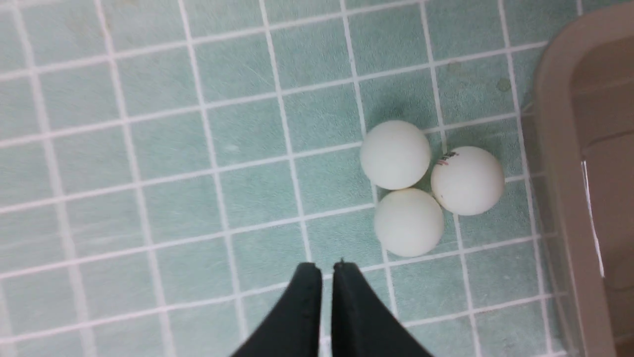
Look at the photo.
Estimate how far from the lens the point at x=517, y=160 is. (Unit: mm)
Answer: 277
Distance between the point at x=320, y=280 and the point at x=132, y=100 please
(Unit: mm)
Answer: 215
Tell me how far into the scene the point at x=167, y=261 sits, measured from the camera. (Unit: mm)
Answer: 274
